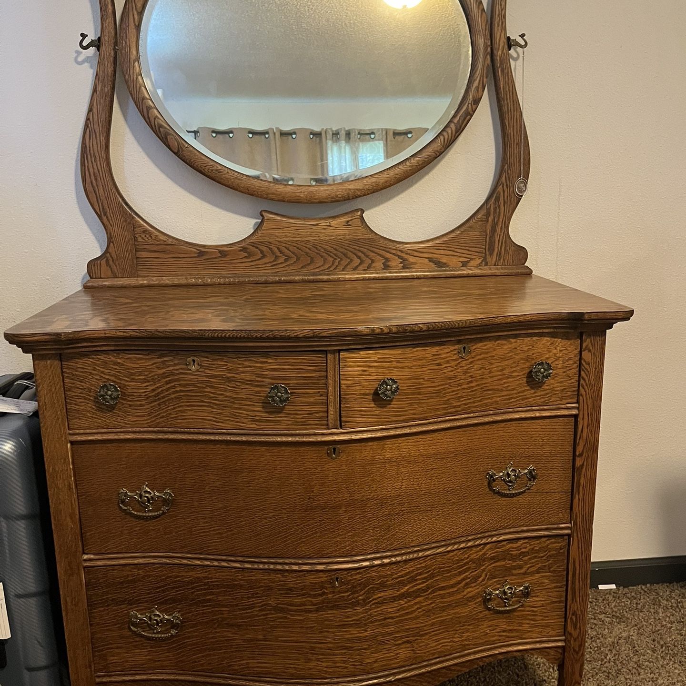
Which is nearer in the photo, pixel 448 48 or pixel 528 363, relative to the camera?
pixel 528 363

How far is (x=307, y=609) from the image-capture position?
1308 mm

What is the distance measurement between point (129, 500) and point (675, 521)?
1.71 m

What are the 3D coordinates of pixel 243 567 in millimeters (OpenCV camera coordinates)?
(-196, 442, 1293)

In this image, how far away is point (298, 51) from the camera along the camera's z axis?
1.59 metres

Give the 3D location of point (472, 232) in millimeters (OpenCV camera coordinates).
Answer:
(338, -289, 1712)

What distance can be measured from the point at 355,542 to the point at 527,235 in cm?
100

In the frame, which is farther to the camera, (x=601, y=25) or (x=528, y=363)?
(x=601, y=25)

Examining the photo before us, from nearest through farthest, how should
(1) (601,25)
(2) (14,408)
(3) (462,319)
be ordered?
1. (3) (462,319)
2. (2) (14,408)
3. (1) (601,25)

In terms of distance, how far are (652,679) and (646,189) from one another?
1.31 meters

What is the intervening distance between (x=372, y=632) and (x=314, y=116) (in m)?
1.19

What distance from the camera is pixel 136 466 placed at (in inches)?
49.6

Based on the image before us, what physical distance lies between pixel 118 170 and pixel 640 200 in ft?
4.63

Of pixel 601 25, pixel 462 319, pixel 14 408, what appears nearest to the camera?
pixel 462 319

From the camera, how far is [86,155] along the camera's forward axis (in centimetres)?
159

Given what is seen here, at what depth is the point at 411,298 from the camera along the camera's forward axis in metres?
1.44

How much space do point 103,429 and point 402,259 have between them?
85cm

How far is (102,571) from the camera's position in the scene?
1.30 meters

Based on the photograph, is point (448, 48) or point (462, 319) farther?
point (448, 48)

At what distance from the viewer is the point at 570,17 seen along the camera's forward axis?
1698mm

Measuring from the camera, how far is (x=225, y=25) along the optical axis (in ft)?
5.14

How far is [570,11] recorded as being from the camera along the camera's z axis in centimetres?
170

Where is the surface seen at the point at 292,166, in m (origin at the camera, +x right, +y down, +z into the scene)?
(-0.13, -0.44, 1.64)
